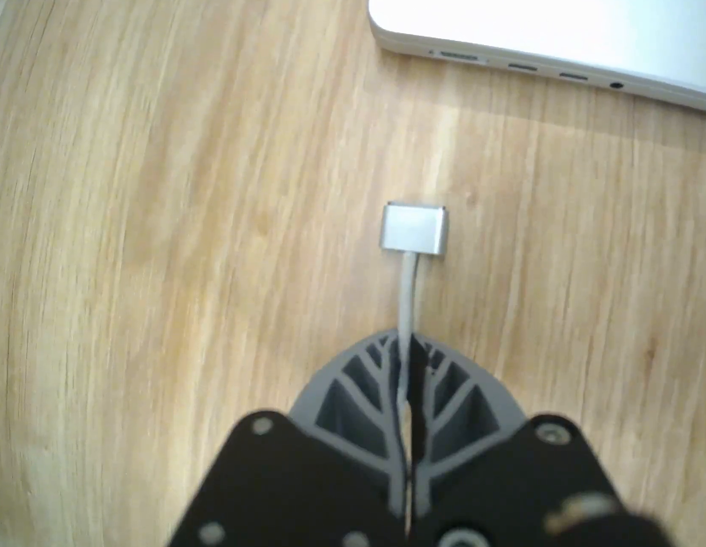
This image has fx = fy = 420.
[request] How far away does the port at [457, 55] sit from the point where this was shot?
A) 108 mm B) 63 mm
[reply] A) 108 mm
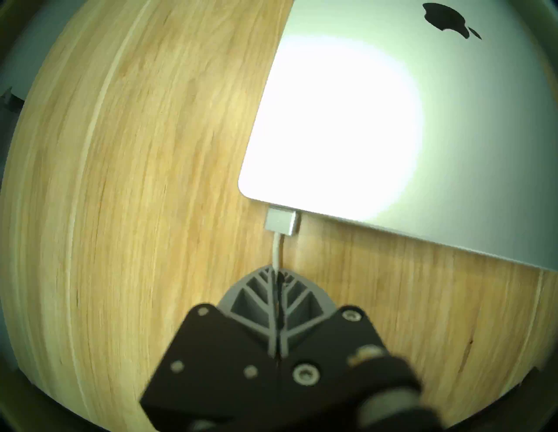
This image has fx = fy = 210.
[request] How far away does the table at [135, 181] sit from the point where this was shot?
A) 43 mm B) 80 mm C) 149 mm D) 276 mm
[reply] C) 149 mm
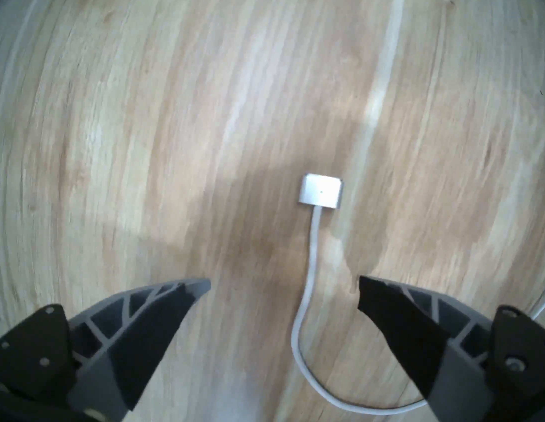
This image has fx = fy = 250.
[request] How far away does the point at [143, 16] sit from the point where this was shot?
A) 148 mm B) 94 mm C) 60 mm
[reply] B) 94 mm
